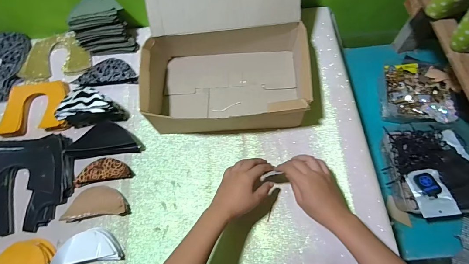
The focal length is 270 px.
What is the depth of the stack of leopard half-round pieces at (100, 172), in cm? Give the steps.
Opposite edges: (73, 182), (132, 171)
Physical size ≈ 12.8 cm
Apparent size = √((132 − 73)² + (182 − 171)²) = 60 px
Distance from the camera = focal length × physical size / apparent size = 270 × 12.8 / 60 = 57.6 cm
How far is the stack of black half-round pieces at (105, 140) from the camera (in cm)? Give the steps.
Opposite edges: (65, 151), (141, 142)
Physical size ≈ 16.8 cm
Apparent size = √((141 − 65)² + (151 − 142)²) = 77 px
Distance from the camera = focal length × physical size / apparent size = 270 × 16.8 / 77 = 58.9 cm
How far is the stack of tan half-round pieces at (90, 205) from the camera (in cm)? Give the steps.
Opposite edges: (60, 216), (129, 208)
Physical size ≈ 13.9 cm
Apparent size = √((129 − 60)² + (216 − 208)²) = 69 px
Distance from the camera = focal length × physical size / apparent size = 270 × 13.9 / 69 = 54.4 cm
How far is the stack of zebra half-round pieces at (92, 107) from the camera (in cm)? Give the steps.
Opposite edges: (55, 118), (122, 107)
Physical size ≈ 14.9 cm
Apparent size = √((122 − 55)² + (118 − 107)²) = 68 px
Distance from the camera = focal length × physical size / apparent size = 270 × 14.9 / 68 = 59.2 cm
